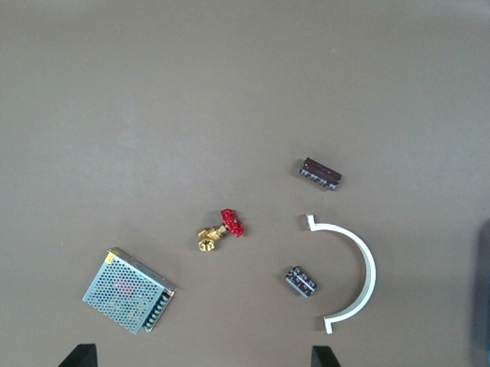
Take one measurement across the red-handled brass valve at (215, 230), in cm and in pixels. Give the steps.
True size ≈ 7.1 cm
Edges: (199, 238), (237, 220)
Size in the image = sqrt((237 - 199)^2 + (238 - 220)^2) = 42 px
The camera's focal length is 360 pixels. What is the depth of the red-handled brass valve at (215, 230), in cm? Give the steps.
Depth = focal length * true size / size in the image = 360 * 7.1 / 42 = 60.9 cm
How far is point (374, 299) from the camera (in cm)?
60.6
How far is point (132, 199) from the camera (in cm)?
62.5
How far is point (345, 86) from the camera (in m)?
0.577
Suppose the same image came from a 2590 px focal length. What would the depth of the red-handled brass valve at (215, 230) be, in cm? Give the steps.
Depth = focal length * true size / size in the image = 2590 * 7.1 / 42 = 437.8 cm
